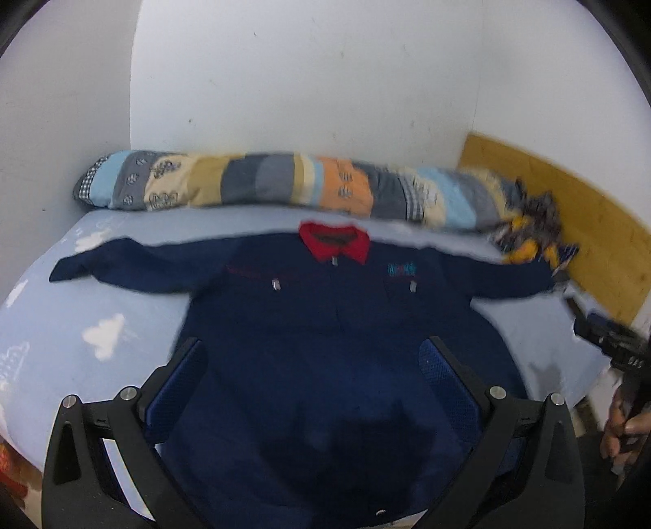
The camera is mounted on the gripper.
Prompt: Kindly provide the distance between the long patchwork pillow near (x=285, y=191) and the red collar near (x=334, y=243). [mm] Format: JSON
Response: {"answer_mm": 244}

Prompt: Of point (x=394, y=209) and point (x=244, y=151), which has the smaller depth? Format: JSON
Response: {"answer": "point (x=394, y=209)"}

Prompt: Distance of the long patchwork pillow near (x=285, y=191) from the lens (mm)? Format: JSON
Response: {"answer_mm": 711}

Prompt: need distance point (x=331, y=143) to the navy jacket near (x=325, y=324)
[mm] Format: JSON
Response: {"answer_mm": 1027}

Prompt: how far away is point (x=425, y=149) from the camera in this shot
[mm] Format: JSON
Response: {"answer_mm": 1190}

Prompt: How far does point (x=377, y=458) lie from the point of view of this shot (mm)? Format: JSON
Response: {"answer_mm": 213}

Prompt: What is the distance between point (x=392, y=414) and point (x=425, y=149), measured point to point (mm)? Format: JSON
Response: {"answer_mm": 1354}

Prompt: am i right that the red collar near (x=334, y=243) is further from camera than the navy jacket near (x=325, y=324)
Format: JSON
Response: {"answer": true}

